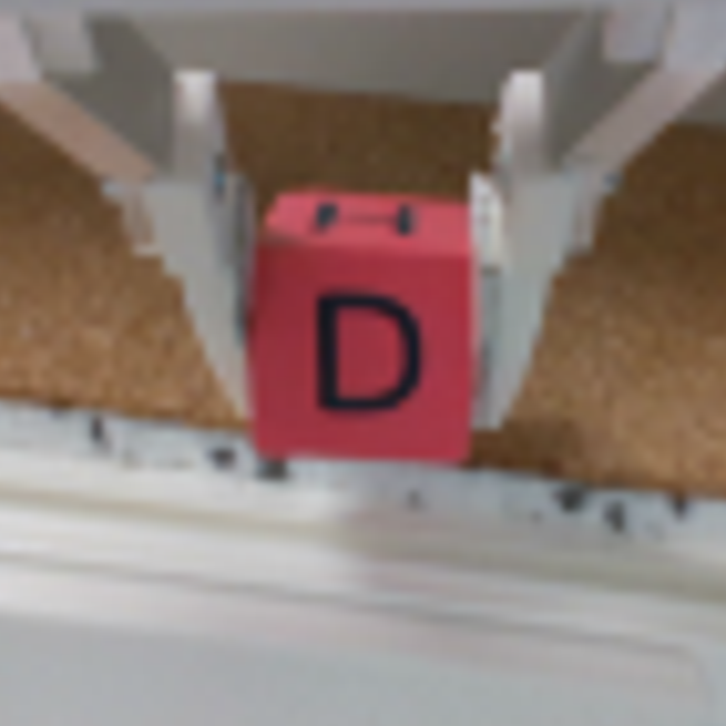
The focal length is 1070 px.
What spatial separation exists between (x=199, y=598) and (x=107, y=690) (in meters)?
0.020

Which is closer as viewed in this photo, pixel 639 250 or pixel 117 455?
pixel 117 455

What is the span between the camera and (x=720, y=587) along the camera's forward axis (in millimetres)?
185

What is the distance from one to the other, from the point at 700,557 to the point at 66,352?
131 millimetres

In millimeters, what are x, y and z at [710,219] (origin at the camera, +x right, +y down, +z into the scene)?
(107, -44, 330)

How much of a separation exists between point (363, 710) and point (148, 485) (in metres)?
0.062

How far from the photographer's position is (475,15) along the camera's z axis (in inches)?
18.42

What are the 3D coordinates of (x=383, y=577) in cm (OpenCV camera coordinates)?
(0.4, 3.7, 18.4)

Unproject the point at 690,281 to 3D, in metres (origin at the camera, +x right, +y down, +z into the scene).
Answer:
(0.086, -0.022, 0.281)

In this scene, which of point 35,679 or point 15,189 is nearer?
point 35,679

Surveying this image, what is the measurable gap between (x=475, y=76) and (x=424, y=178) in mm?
143

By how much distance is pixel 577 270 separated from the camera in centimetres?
28.4

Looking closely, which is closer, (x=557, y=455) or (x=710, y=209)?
(x=557, y=455)

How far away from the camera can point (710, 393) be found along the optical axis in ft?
0.729

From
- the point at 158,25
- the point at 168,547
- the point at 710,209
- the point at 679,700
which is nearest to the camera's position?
the point at 679,700

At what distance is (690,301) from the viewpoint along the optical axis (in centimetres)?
26.8

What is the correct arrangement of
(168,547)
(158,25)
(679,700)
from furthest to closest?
1. (158,25)
2. (168,547)
3. (679,700)

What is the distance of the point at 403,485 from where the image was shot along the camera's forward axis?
0.667ft

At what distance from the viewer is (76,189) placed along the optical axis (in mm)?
323

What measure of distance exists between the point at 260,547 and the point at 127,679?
3.1 cm

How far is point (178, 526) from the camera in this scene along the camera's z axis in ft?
0.639

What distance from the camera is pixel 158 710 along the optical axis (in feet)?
0.577

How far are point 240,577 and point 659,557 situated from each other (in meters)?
0.074
